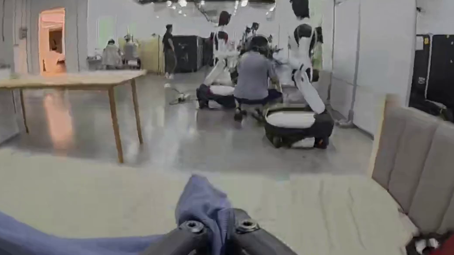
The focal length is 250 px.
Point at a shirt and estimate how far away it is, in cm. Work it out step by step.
Position in the image: (256, 71)
Endpoints: (252, 100), (258, 52)
Size in the image = √((258 − 252)² + (100 − 52)²) = 48 px
Physical size ≈ 58.7 cm
Distance from the camera = focal length × physical size ÷ size in the image = 250 × 58.7 ÷ 48 = 305.7 cm
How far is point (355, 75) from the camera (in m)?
2.943
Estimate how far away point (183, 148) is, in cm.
244.8
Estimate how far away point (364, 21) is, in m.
2.633
